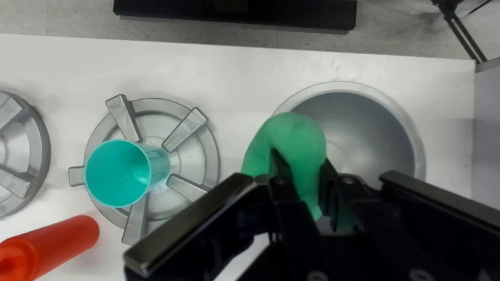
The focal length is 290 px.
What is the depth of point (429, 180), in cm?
28.4
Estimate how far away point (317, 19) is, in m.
0.706
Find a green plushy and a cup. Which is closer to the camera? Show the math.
Green plushy: pixel (289, 134), depth: about 16.3 cm
Cup: pixel (127, 166), depth: about 27.1 cm
Depths: 16.3 < 27.1
Closer to the camera: green plushy
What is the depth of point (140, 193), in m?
0.263
